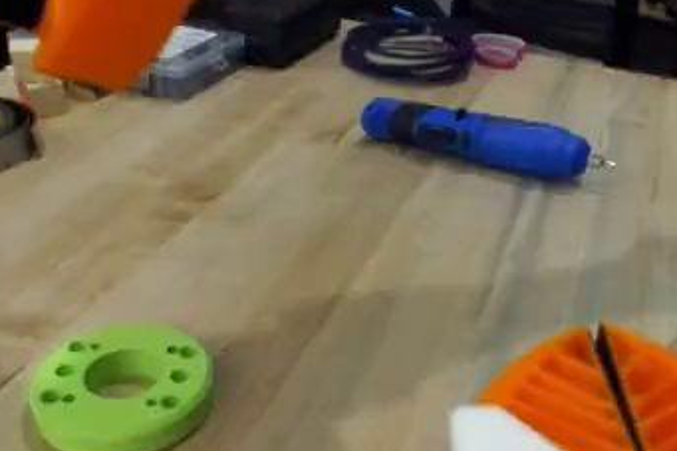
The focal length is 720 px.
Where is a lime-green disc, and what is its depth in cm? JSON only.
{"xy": [120, 388], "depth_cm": 38.7}
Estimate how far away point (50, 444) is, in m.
0.354
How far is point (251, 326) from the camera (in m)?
0.439
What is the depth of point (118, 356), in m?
0.385
